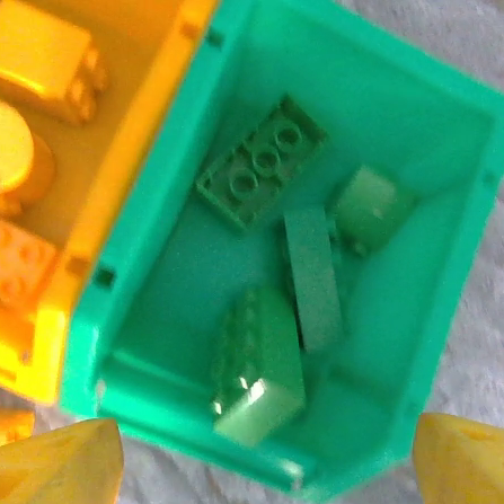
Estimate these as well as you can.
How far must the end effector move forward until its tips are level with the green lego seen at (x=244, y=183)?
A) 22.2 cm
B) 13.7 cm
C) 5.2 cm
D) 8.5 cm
B
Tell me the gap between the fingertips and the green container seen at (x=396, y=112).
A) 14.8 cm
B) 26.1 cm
A
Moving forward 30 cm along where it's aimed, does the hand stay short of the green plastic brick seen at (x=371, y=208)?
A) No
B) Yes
A
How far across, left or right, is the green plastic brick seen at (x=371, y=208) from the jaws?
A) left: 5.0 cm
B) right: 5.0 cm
B
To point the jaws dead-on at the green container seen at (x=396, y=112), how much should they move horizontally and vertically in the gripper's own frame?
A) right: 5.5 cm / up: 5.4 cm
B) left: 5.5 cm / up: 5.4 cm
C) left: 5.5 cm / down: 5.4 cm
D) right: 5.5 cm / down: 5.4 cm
A
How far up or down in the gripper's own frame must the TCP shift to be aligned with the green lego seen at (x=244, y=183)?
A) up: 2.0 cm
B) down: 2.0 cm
A
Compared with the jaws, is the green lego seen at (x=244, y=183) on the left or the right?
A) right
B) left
B
